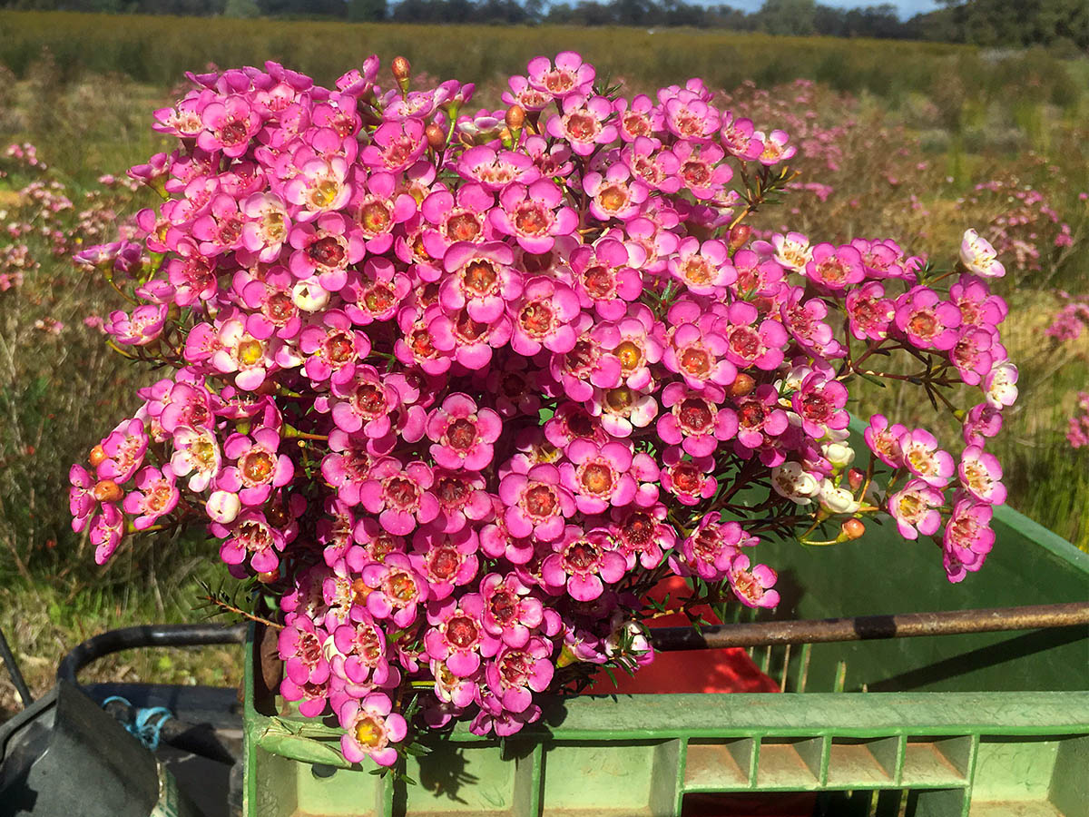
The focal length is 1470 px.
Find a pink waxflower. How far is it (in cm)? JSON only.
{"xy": [534, 214], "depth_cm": 39.5}
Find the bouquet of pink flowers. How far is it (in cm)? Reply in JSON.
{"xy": [508, 379], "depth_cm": 42.2}
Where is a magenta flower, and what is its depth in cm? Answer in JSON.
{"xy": [608, 476], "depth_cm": 40.2}
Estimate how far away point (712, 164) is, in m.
0.450
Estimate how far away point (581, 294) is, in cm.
39.5
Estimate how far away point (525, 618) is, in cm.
40.8
